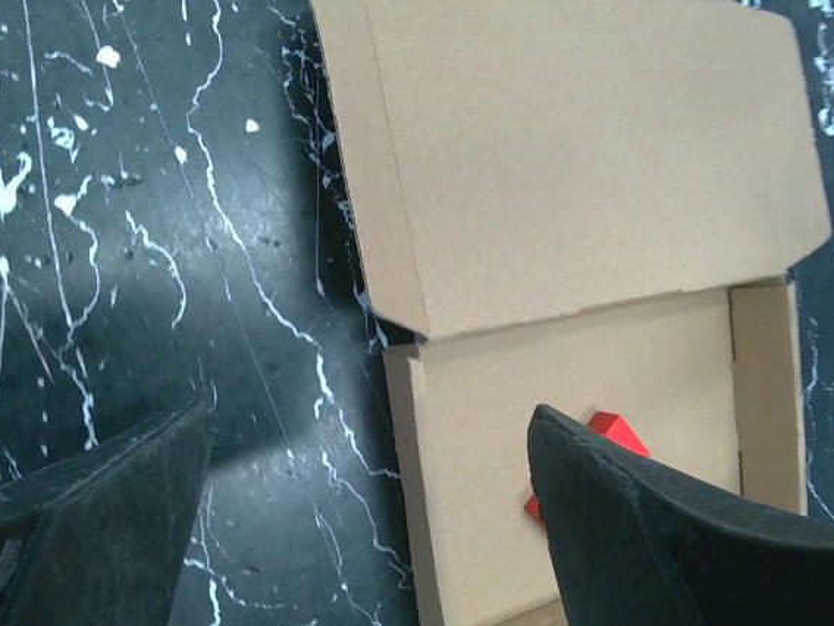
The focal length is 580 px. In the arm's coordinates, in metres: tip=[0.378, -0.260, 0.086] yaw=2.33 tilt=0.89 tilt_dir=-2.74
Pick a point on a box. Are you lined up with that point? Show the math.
Box: pixel (583, 169)
Going straight down, the gripper lands at: (293, 384)
Offset right in the picture: about 0.110 m
Offset up in the picture: about 0.083 m
Picture right, in the arm's axes = (cos(yaw), sin(yaw)) = (cos(2.33), sin(2.33)) = (-0.688, 0.725)
Picture up, in the arm's axes = (-sin(yaw), cos(yaw)) = (-0.725, -0.688)
Move = offset right * picture right + offset up * picture up = 0.110 * (-0.688, 0.725) + 0.083 * (-0.725, -0.688) = (-0.136, 0.023) m
Goal = tip + move = (0.378, -0.260) + (-0.136, 0.023) = (0.242, -0.237) m
Length of the move = sqrt((-0.136)^2 + 0.023^2) = 0.138 m
Lined up (within 0.02 m)? 0.138 >= 0.02, so no
